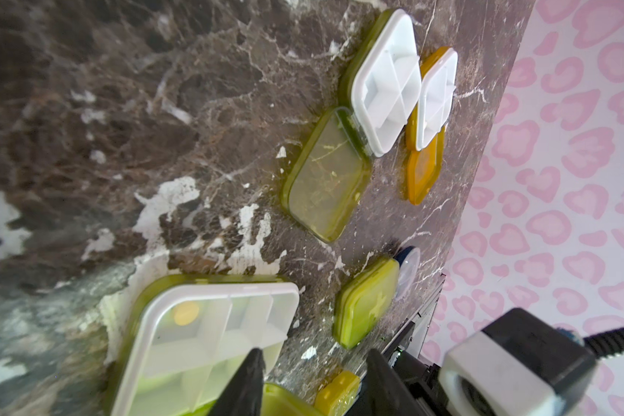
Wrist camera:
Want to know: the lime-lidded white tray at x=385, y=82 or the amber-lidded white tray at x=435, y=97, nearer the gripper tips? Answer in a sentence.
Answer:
From the fingertips, the nearer of the lime-lidded white tray at x=385, y=82 and the amber-lidded white tray at x=435, y=97 is the lime-lidded white tray.
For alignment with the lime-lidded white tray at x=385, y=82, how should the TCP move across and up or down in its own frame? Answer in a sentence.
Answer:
In the tool frame, pointing the fingers straight at the lime-lidded white tray at x=385, y=82 calls for a shift of 4.4 cm right and 9.0 cm up.
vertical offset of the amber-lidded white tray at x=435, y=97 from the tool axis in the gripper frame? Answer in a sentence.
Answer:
In the end effector's frame, the vertical correction needed to align with the amber-lidded white tray at x=435, y=97 is 7.9 cm up.
